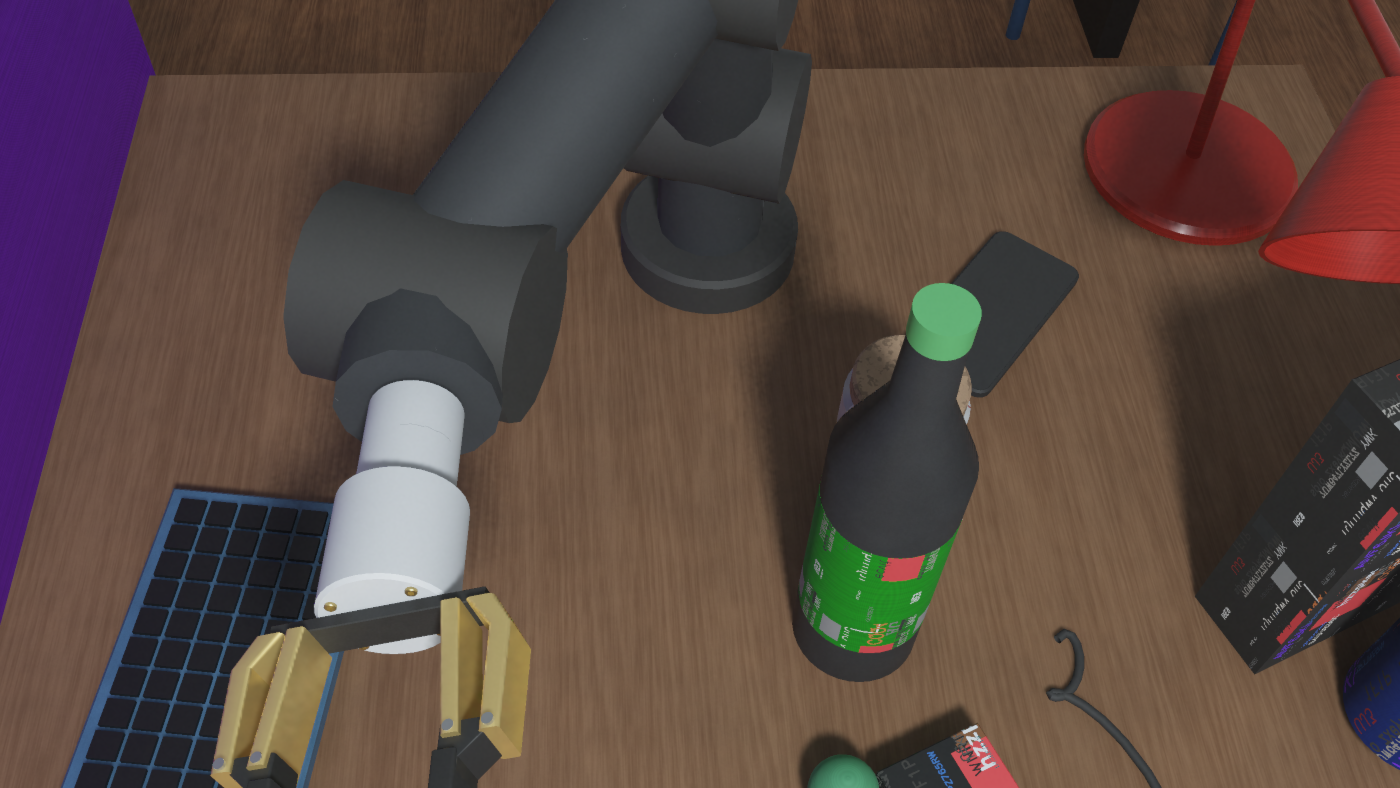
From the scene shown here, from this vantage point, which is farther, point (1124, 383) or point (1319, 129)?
point (1319, 129)

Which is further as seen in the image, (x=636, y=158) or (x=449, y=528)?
(x=636, y=158)

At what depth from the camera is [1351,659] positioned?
32.18 inches

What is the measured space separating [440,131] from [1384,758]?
0.788 metres

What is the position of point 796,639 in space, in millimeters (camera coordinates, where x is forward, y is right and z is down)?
(808, 58, 149)

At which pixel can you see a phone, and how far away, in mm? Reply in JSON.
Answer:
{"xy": [1010, 303], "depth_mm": 966}

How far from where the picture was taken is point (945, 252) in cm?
100.4

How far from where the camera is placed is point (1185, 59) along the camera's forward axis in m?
2.566

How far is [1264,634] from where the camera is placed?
2.577 ft

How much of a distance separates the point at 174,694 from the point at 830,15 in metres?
2.128

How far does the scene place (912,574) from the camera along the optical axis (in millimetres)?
691

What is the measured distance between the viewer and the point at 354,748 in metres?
0.759

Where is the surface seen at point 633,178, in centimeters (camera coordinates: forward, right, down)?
(103.7, -5.2, -16.8)

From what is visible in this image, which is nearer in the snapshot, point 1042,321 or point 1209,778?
point 1209,778

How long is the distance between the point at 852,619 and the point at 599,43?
335mm

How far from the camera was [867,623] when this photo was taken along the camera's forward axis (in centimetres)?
73.4

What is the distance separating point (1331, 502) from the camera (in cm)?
69.6

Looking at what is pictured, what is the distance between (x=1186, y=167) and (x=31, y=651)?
880 millimetres
